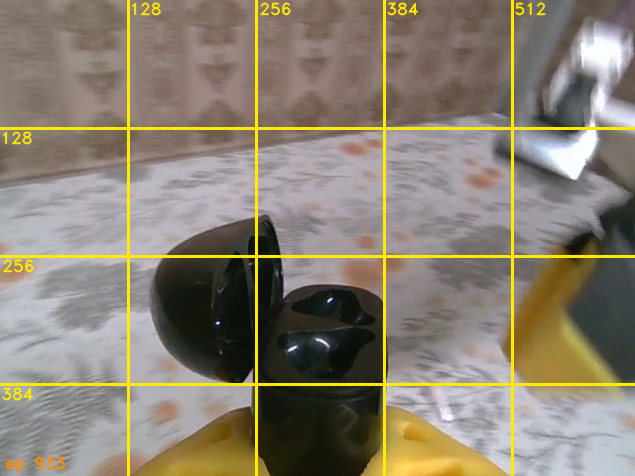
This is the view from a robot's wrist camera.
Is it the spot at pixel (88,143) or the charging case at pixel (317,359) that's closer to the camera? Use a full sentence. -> Of the spot at pixel (88,143) and the charging case at pixel (317,359), the camera is closer to the charging case at pixel (317,359).
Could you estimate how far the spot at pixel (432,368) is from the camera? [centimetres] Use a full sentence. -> Looking through the camera, the spot at pixel (432,368) is about 43.3 cm away.
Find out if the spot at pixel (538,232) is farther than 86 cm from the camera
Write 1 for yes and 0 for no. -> 0
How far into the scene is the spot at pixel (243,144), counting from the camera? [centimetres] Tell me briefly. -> The depth of the spot at pixel (243,144) is 72.5 cm.
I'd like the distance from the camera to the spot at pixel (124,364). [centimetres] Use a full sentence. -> The depth at the spot at pixel (124,364) is 39.1 cm.
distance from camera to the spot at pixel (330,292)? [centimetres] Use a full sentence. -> Measured from the camera, the spot at pixel (330,292) is 10.3 cm away.
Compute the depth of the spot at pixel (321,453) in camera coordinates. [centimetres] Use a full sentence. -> In camera coordinates, the spot at pixel (321,453) has a depth of 6.9 cm.
